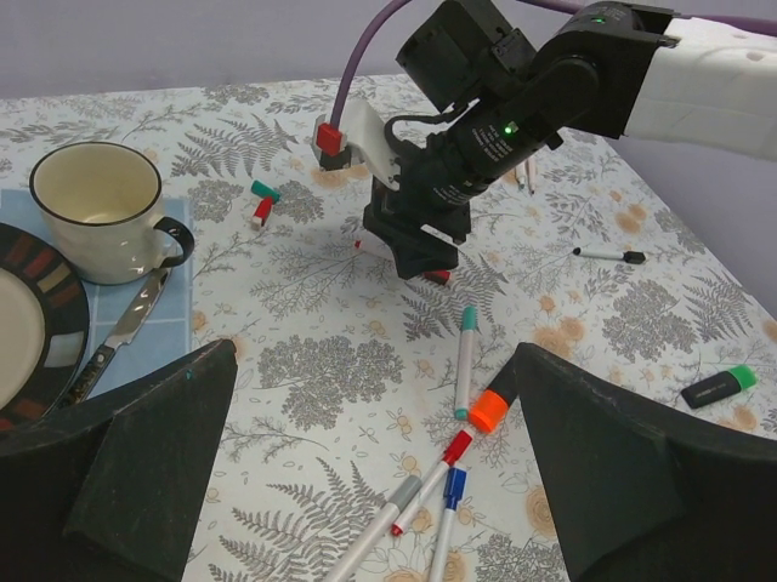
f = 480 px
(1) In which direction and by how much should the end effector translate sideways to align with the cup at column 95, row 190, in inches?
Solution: Around 9.3 inches left.
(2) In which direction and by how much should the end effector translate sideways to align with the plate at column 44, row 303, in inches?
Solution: Around 10.3 inches left.
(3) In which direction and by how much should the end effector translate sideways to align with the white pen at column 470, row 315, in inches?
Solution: Around 3.7 inches right.
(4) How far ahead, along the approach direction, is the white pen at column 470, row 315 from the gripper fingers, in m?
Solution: Approx. 0.217 meters.
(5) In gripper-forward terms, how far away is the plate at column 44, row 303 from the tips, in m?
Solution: About 0.147 meters along the axis.
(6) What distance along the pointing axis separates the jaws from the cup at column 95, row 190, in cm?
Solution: 23.4 centimeters in the pointing direction.
